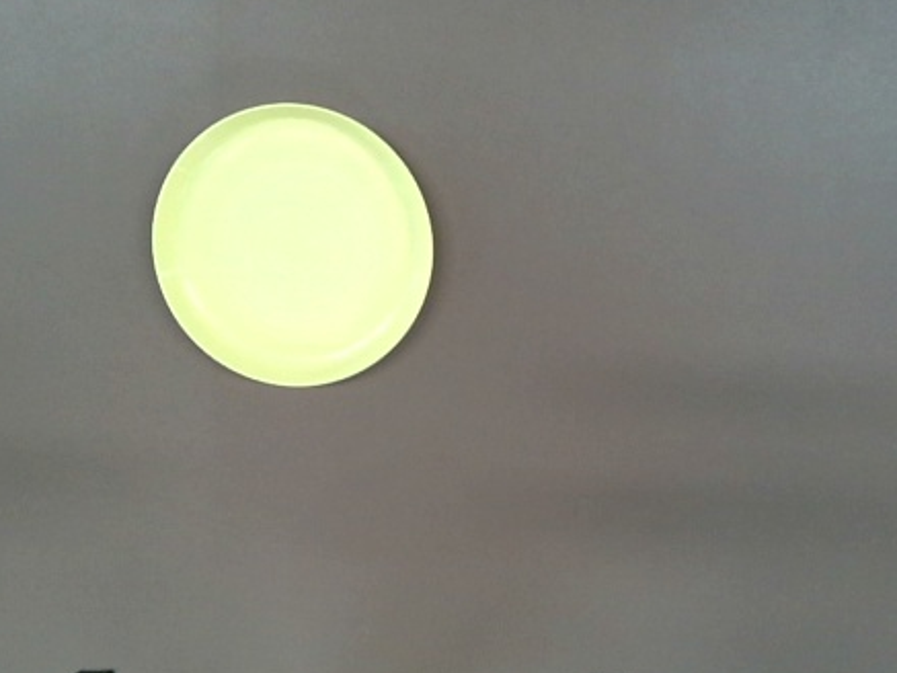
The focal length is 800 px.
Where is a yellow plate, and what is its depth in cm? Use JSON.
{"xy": [292, 228], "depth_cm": 53.3}
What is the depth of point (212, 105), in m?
0.51
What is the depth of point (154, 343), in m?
0.56
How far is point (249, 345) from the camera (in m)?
0.56
